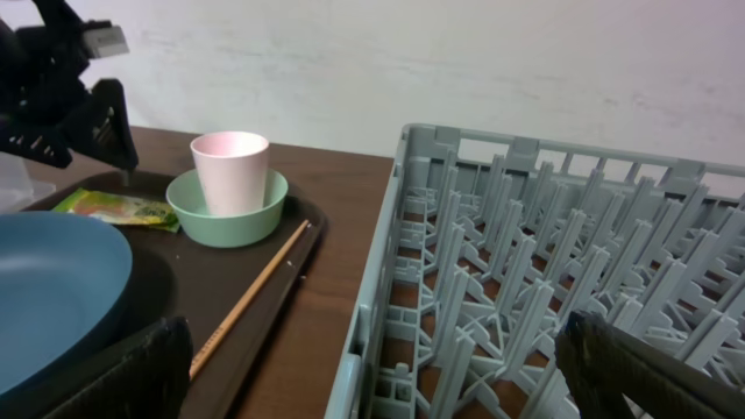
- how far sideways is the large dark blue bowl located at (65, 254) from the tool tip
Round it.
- Best guess: 27 centimetres left.
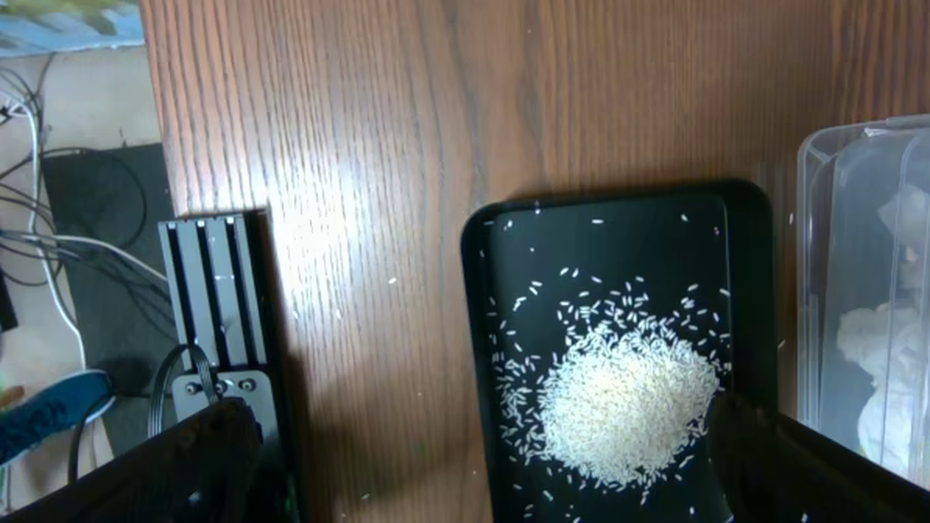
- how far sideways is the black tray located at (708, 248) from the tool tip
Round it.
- Best guess: 16 centimetres right.
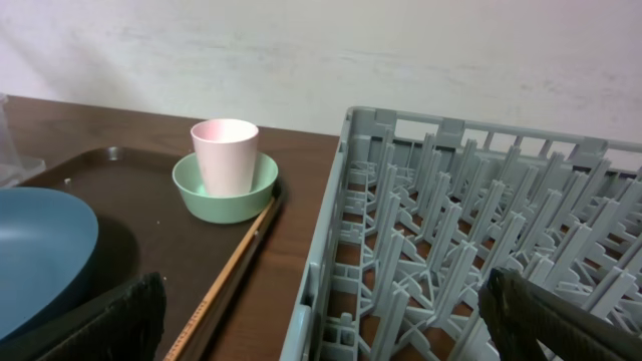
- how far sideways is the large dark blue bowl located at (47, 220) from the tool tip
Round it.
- Best guess: 27 centimetres left.
